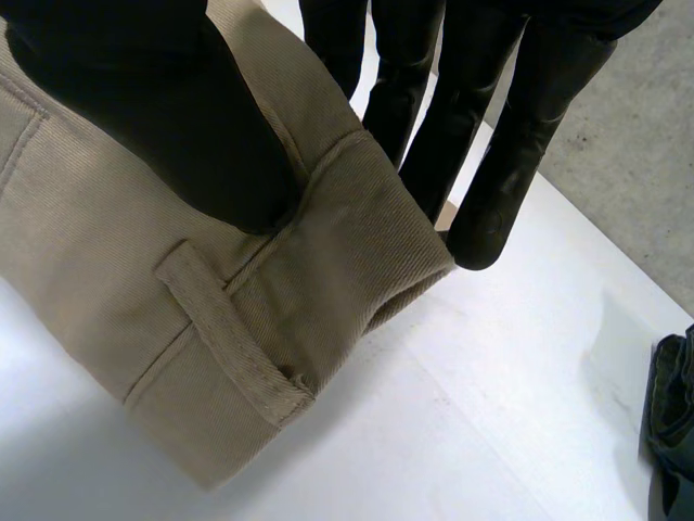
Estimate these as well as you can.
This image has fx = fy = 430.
- Looking at this photo, what's the depth of pixel (530, 198)? No need to be exact.
- 564 mm
- I need to know: is the waistband at (217, 327) over 200 mm from the camera? (Y/N)
- N
- Checking: how far is pixel (252, 358) from my camera right now? No need to be exact.
- 112 mm
- Which lies at a shorter distance from the camera: pixel (431, 307) or pixel (326, 459)?
- Pixel (326, 459)
- Pixel (431, 307) from the waistband at (217, 327), distance? No need to be exact.
- 197 mm
- Is pixel (641, 36) or pixel (531, 345) the nearer one?
- Pixel (531, 345)
